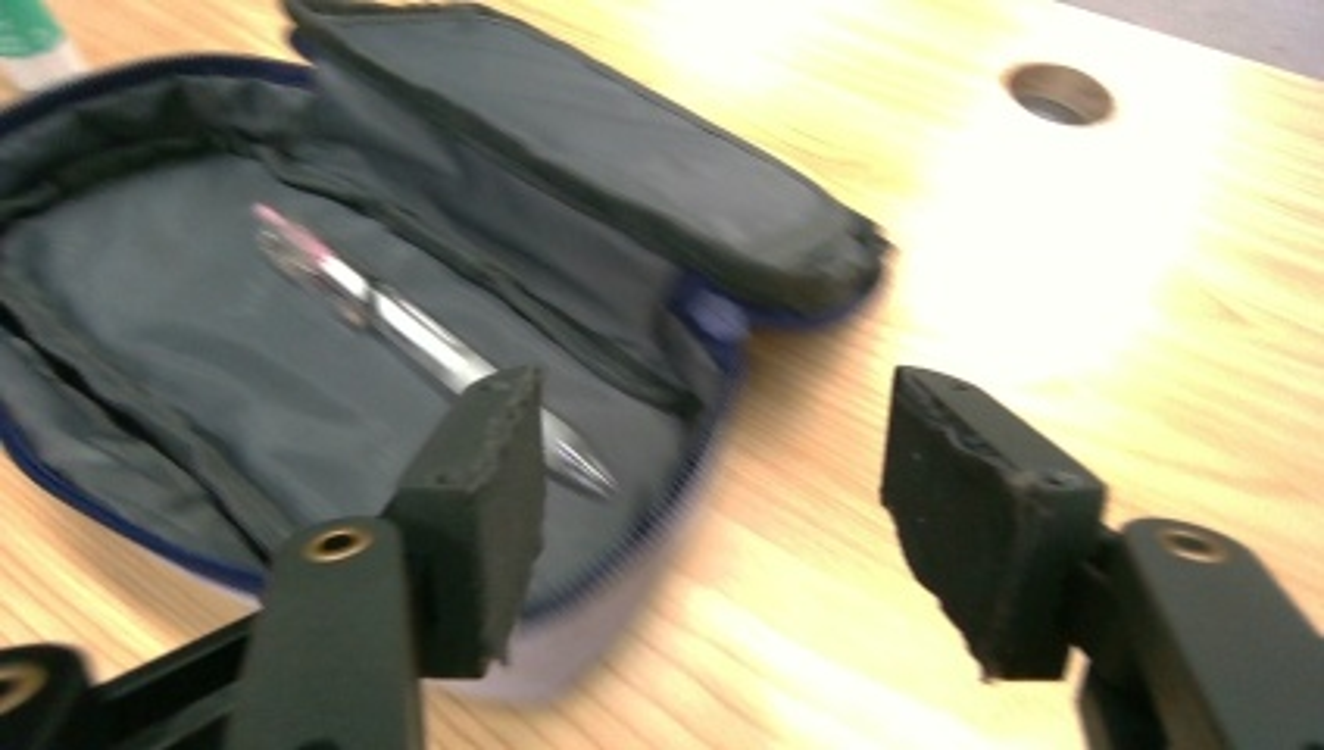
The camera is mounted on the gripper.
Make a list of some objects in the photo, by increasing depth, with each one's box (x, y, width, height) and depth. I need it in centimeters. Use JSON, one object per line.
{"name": "gray pencil case", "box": [0, 0, 887, 700], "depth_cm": 17.7}
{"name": "silver pen", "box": [253, 203, 362, 294], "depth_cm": 20.3}

